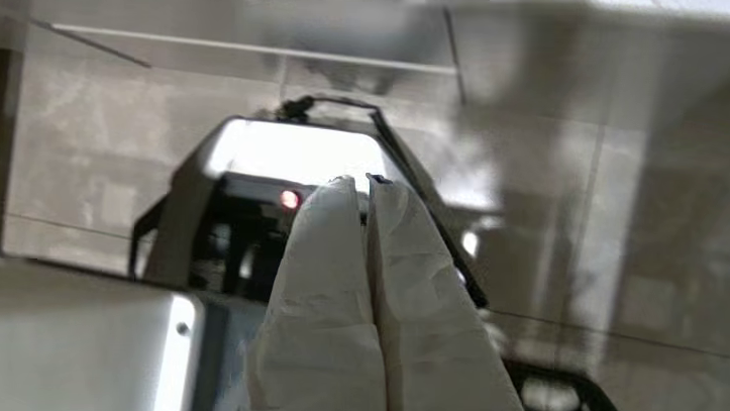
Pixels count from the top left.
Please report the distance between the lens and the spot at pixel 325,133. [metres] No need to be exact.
approx. 0.99 metres
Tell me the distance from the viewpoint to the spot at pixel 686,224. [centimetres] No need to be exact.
approx. 111 centimetres
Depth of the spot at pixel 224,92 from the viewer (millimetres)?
approx. 1222 millimetres
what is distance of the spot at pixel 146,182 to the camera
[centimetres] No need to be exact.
approx. 128 centimetres
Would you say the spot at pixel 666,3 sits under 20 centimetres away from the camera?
no
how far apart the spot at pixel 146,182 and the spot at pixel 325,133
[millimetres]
approx. 480 millimetres
